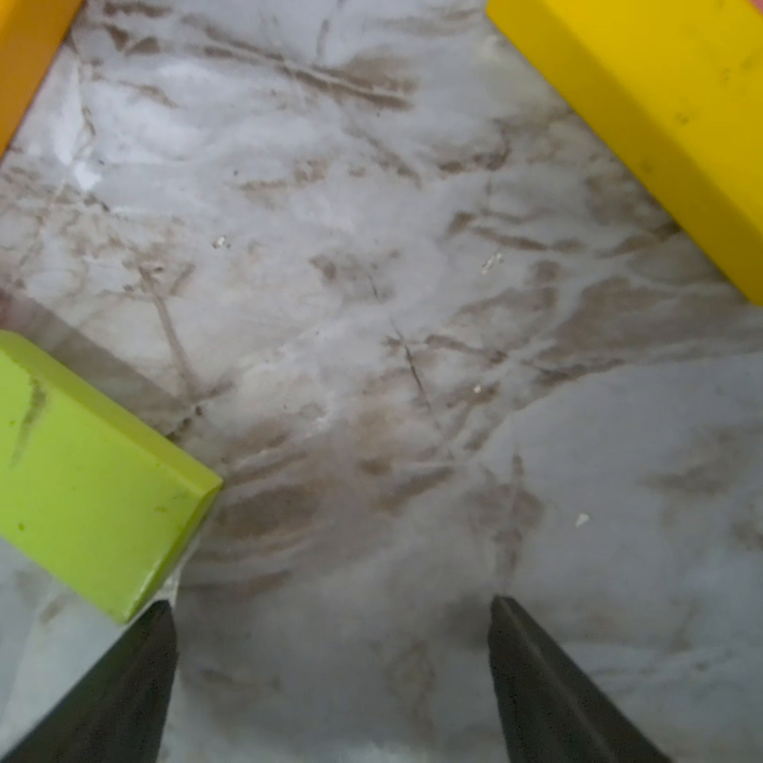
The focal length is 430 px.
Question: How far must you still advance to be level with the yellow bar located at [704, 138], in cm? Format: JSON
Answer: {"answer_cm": 3.4}

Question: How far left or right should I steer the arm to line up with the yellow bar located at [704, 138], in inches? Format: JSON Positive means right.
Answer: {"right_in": 2.9}

